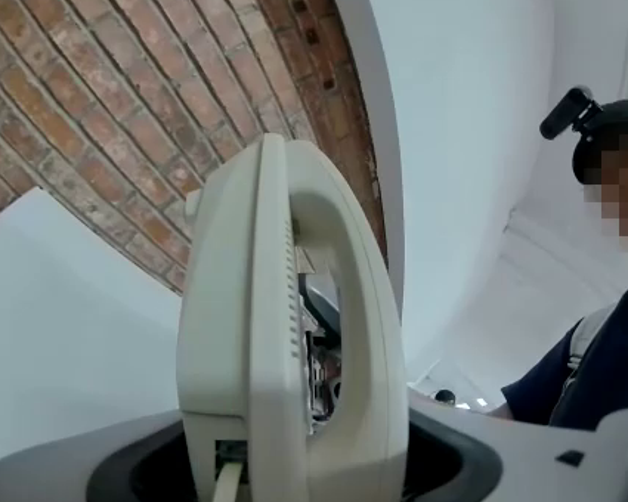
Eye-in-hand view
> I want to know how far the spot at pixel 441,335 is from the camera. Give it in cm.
Around 270.0cm.
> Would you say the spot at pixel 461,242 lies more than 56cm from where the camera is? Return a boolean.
True
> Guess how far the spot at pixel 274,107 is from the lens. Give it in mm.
Around 467mm.
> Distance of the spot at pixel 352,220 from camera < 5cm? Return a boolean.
False
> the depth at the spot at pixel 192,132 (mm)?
Around 399mm.
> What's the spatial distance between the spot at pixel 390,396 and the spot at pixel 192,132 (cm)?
Around 51.7cm.
